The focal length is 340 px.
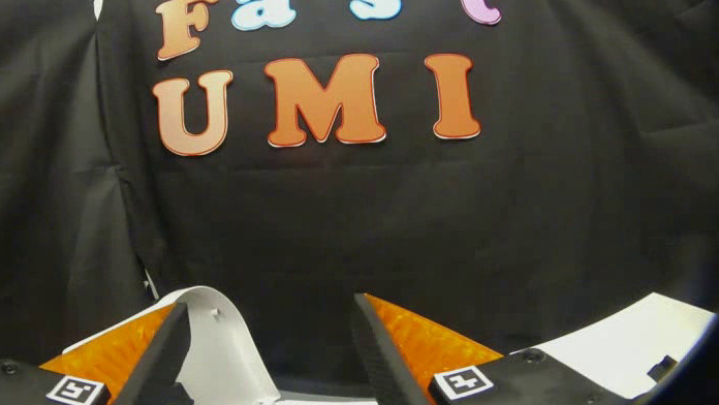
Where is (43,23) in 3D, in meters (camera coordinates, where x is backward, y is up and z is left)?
(-0.629, 0.726, 1.071)

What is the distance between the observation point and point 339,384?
1.172 metres

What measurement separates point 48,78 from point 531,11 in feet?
5.986

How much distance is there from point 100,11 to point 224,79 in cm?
77.1

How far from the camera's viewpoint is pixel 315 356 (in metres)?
1.151

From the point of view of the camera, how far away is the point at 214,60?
995 mm

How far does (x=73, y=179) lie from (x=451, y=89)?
136.4 cm

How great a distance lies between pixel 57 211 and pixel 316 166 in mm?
930

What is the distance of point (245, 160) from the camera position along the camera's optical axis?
104.6 cm

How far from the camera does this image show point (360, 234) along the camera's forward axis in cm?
107.6

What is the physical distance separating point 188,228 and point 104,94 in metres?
0.707

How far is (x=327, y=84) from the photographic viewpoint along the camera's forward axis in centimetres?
100.9

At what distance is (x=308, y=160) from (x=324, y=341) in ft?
2.423

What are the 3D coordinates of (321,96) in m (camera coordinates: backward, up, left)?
(-1.015, 0.381, 0.109)

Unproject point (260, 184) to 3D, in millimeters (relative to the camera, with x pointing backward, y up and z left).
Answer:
(-1057, 65, 316)

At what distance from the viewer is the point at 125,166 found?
1.044 meters

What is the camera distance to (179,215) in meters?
1.083

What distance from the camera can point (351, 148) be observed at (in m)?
1.040
